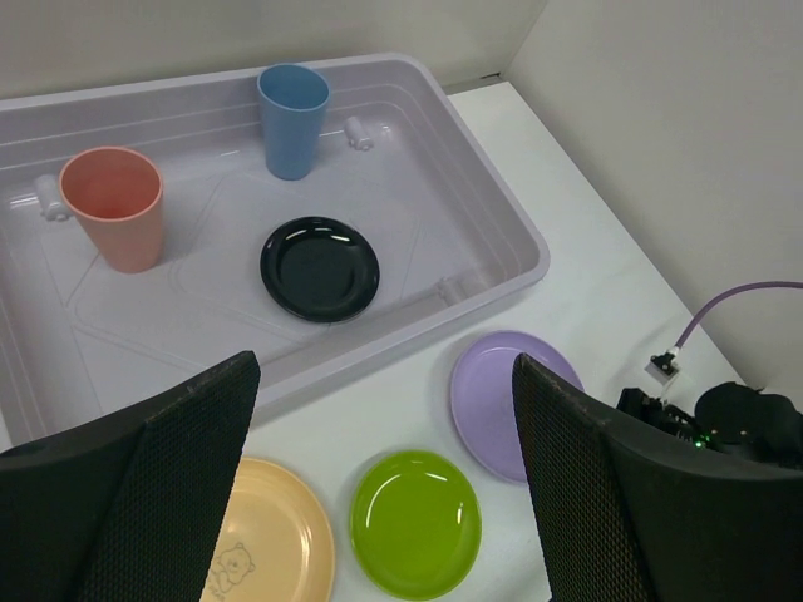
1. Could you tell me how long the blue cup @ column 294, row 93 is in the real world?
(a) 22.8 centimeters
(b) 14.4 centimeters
(b) 14.4 centimeters
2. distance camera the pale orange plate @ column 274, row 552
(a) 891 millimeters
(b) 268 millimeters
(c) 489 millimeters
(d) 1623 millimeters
(c) 489 millimeters
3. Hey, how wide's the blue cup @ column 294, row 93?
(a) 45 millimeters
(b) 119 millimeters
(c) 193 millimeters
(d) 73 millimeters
(d) 73 millimeters
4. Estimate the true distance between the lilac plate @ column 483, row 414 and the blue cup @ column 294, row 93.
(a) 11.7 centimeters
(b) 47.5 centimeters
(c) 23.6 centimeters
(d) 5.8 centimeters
(b) 47.5 centimeters
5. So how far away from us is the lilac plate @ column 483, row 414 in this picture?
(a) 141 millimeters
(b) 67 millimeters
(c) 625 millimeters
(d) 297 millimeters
(c) 625 millimeters
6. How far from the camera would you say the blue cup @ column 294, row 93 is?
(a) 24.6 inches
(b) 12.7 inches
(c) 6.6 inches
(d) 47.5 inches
(a) 24.6 inches
